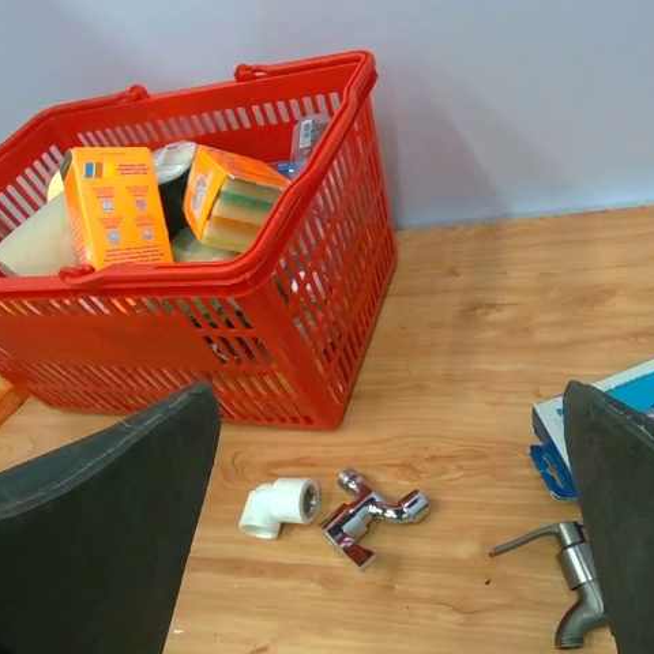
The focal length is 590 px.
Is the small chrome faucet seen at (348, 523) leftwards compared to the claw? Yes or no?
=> Yes
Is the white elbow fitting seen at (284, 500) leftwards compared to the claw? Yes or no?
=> Yes
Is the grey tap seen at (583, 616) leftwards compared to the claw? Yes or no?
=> No
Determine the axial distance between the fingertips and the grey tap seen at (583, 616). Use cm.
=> 1.5 centimetres
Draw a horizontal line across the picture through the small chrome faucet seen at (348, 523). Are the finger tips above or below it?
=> Above
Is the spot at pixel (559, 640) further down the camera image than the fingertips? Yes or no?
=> Yes
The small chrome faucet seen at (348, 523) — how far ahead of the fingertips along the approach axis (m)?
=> 0.093 metres
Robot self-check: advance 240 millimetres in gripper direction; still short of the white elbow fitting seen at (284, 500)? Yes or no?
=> No
